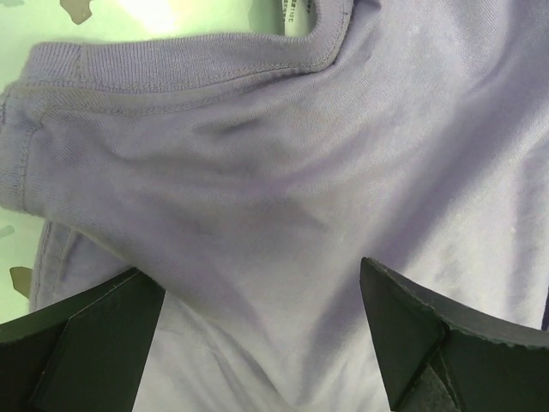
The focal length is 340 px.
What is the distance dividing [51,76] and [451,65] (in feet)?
0.535

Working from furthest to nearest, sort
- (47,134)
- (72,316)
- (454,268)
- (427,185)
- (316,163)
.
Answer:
(454,268)
(427,185)
(316,163)
(47,134)
(72,316)

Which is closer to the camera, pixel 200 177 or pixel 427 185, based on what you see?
pixel 200 177

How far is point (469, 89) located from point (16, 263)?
0.711ft

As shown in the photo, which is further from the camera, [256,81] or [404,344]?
[256,81]

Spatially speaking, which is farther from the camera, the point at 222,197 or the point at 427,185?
the point at 427,185

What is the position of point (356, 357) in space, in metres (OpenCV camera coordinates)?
(0.045, 0.087, 0.195)

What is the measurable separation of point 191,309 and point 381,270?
8.8 centimetres

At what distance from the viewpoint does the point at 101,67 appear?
11.3 cm

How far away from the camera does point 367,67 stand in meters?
0.142

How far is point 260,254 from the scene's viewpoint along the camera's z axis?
0.159 m

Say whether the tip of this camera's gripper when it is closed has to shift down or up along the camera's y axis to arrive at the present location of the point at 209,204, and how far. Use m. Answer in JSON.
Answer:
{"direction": "up", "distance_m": 0.026}

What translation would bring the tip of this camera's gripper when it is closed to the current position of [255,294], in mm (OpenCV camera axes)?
(-4, 18, 16)

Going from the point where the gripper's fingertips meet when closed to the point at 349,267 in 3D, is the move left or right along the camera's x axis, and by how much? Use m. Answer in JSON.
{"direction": "right", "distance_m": 0.045}

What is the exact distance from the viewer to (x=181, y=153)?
0.436 feet

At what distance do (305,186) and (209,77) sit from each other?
0.201 feet

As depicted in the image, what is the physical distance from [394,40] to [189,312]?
152 mm

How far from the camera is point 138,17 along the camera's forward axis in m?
0.114

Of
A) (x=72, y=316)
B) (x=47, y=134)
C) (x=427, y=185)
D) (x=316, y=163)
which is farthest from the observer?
(x=427, y=185)

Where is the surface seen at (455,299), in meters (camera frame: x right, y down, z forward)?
(0.109, 0.056, 0.206)

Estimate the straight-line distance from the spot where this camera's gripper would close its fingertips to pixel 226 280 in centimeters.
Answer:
2.0

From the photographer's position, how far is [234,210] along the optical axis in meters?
0.146

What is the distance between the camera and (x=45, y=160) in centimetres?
12.2

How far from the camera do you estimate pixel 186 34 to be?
0.394ft

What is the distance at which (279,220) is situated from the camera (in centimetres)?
15.6

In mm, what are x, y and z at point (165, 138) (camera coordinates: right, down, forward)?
(-45, -27, 129)

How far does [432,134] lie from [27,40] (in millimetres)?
169
